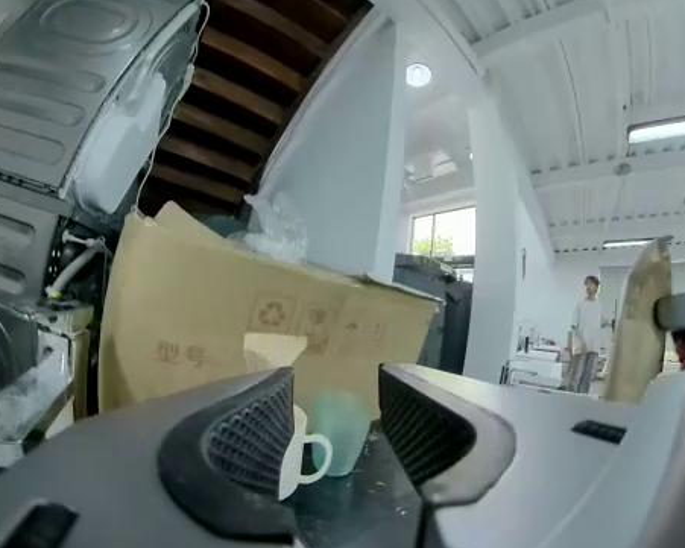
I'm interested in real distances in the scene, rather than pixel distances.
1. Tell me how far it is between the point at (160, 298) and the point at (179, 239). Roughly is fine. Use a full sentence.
Between the point at (160, 298) and the point at (179, 239), the distance is 7 cm.
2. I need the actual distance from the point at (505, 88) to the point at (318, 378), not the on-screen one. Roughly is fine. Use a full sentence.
The distance separating the point at (505, 88) and the point at (318, 378) is roughly 249 cm.
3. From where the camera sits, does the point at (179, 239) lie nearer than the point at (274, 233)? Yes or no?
yes
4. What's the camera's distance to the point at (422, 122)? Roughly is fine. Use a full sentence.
The depth of the point at (422, 122) is 195 cm.
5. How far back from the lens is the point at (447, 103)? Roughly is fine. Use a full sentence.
Measured from the camera, the point at (447, 103) is 163 cm away.
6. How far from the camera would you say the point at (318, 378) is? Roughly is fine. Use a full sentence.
The distance between the lens and the point at (318, 378) is 32 cm.
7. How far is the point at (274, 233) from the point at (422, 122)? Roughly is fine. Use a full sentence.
The distance from the point at (274, 233) to the point at (422, 122) is 230 cm.
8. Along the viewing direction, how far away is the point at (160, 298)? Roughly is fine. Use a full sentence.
The point at (160, 298) sits 20 cm from the camera.
